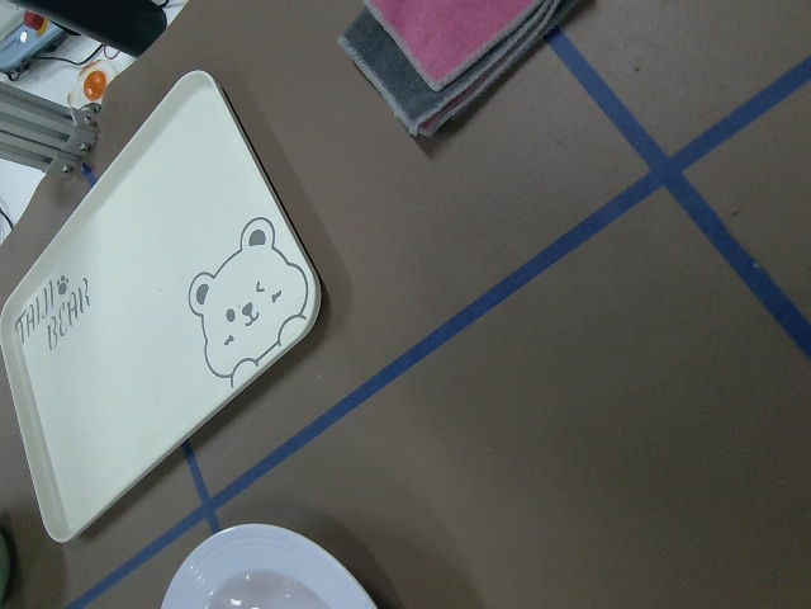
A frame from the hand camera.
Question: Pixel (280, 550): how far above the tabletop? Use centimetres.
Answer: Roughly 3.4 cm

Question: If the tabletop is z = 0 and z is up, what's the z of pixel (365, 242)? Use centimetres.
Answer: Roughly 0.0 cm

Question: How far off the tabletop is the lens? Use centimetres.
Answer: Roughly 31.8 cm

